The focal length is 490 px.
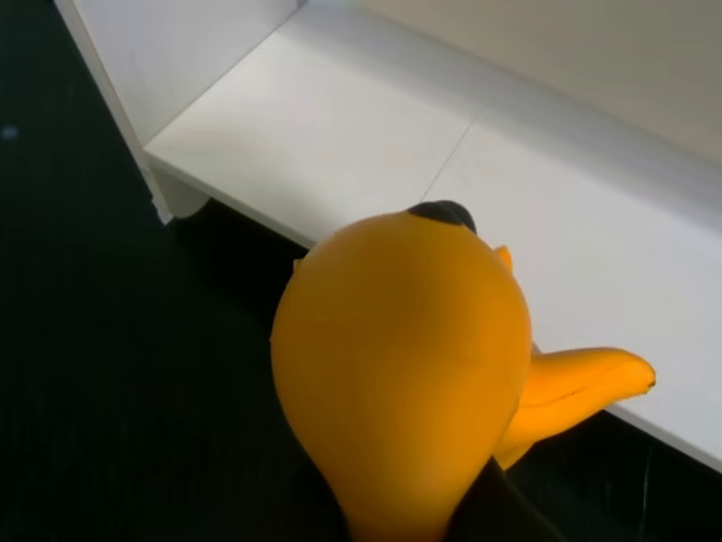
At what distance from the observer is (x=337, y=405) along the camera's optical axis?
0.241 ft

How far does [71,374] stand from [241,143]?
7.39 inches

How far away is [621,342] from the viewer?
25.2cm

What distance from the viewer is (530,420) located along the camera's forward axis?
10.7 cm

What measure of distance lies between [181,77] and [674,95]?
1.002 feet

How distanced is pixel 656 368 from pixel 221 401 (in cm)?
25.5

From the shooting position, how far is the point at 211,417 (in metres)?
0.312

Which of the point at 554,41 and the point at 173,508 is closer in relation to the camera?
the point at 173,508

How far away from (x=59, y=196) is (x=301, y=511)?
419 millimetres

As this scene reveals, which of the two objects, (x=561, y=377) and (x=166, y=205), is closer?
(x=561, y=377)

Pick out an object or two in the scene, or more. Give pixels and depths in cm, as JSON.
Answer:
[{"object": "shelf floor", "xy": [623, 197], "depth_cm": 30.0}]

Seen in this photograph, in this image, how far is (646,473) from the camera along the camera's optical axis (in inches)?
12.12

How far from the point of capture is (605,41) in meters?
0.298

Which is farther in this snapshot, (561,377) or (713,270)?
(713,270)

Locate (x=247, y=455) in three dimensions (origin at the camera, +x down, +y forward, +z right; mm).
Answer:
(114, 301, -70)

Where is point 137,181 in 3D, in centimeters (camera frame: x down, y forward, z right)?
(-7.5, 40.9, -18.6)

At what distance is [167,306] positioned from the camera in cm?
35.1

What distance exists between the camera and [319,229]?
0.277m
